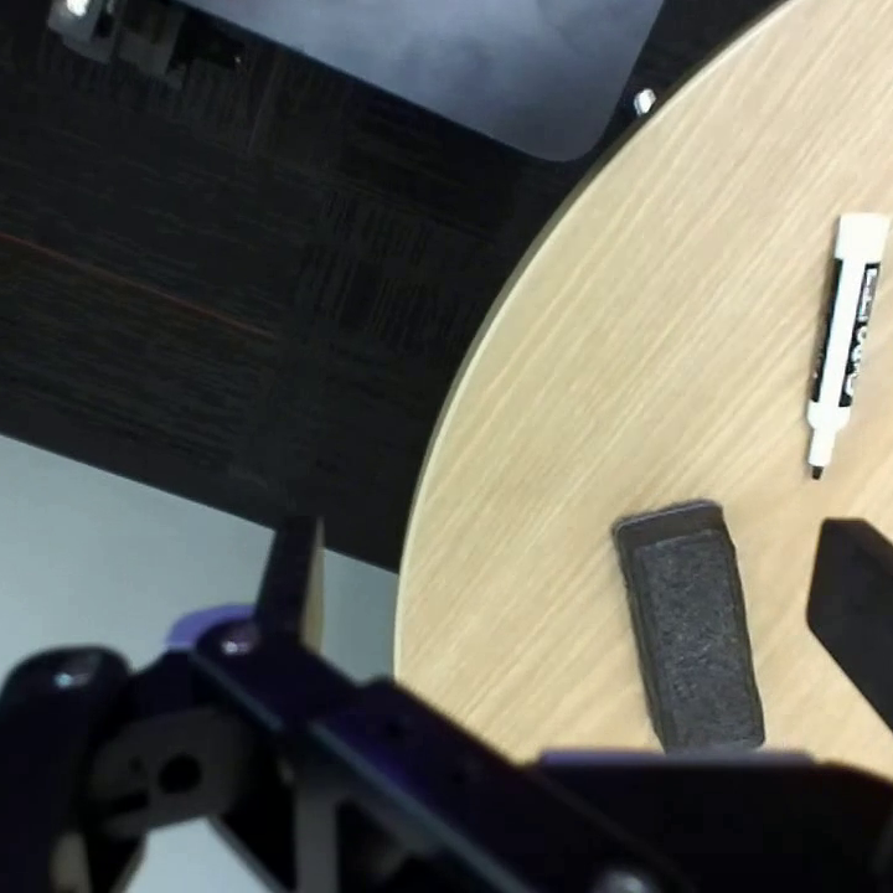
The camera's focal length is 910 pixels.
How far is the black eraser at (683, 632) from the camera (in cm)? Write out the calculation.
True span ≈ 5.1 cm
Opposite edges: (636, 642), (745, 620)
Apparent span = sqrt((745 - 636)^2 + (642 - 620)^2) = 111 px
Distance from the camera = focal length * true span / apparent span = 910 * 5.1 / 111 = 41.8 cm
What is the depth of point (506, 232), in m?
1.110
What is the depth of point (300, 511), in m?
1.235
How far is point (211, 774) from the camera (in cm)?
11.5
